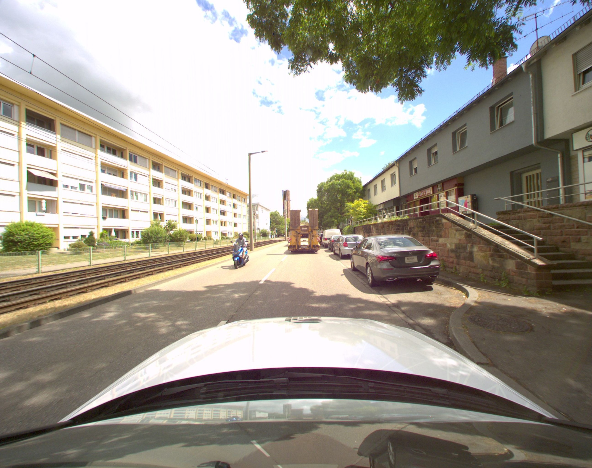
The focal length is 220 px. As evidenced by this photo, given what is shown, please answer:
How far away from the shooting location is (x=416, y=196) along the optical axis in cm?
1766

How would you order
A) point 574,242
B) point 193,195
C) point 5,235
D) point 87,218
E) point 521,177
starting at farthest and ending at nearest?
point 193,195
point 87,218
point 5,235
point 521,177
point 574,242

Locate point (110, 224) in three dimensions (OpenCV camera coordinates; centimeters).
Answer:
(-2309, -97, 2701)

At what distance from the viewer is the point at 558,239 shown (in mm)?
5752

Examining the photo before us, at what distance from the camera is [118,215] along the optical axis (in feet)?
96.3

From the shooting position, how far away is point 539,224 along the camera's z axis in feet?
20.5

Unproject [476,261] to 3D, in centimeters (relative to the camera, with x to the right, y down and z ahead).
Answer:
(472, 77, 593)

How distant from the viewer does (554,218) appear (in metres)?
5.86

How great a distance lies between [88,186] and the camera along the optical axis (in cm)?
2530

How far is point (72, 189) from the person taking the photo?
26200 mm

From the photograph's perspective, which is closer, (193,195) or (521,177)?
(521,177)

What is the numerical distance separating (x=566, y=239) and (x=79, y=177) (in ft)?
119

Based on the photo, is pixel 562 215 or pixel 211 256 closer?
pixel 562 215

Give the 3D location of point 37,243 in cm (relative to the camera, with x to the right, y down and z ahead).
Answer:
(-1982, 76, 1671)

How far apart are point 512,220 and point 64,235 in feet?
113

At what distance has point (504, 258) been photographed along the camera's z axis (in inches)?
202

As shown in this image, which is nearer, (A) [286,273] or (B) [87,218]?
(A) [286,273]

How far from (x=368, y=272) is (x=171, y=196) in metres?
40.3

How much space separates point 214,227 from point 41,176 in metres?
31.2

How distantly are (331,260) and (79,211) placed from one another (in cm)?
2850

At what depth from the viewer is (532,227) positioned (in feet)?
21.1

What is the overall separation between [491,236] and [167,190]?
41950 mm

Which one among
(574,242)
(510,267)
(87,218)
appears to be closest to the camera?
(510,267)
